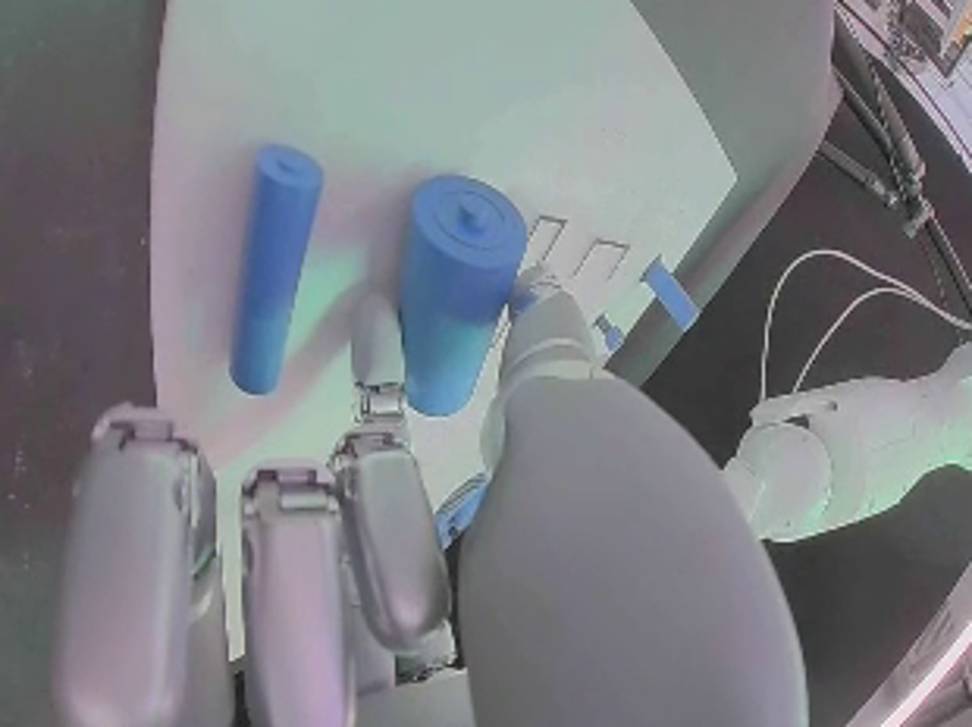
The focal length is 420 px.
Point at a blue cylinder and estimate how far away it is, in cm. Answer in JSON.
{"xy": [286, 186], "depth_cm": 6.9}
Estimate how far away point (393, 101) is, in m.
0.09
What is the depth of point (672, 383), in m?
0.77
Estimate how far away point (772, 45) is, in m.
0.18
